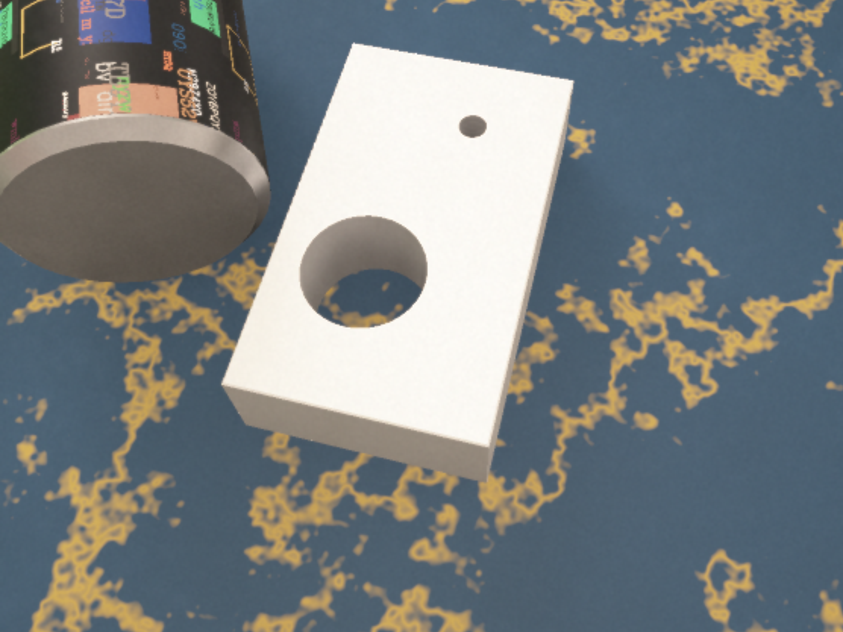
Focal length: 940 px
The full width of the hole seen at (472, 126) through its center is 0.8 cm.
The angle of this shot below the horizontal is 64°.
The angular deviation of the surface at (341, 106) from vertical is 90°.
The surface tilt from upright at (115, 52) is 77°.
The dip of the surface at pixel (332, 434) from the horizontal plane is 90°.
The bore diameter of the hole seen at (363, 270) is 3.4 cm.
